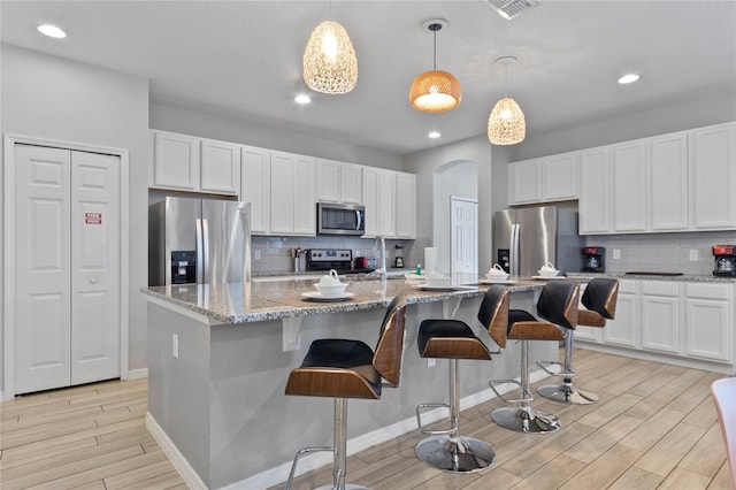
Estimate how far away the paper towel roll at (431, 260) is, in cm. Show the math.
Edges: (430, 246), (430, 273)
True size: about 18.7 cm
Apparent size = 273 - 246 = 27 px
Focal length: about 410 px
Distance from the camera = focal length * true size / apparent size = 410 * 18.7 / 27 = 284.0 cm
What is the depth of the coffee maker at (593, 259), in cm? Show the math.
Edges: (593, 245), (593, 272)
True size: about 33.5 cm
Apparent size = 272 - 245 = 27 px
Distance from the camera = focal length * true size / apparent size = 410 * 33.5 / 27 = 508.7 cm
